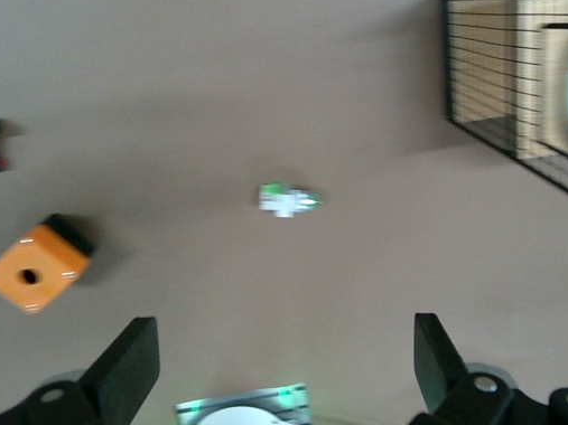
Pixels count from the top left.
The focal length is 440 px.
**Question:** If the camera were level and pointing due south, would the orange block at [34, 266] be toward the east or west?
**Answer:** East.

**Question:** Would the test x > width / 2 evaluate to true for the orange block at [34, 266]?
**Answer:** No.

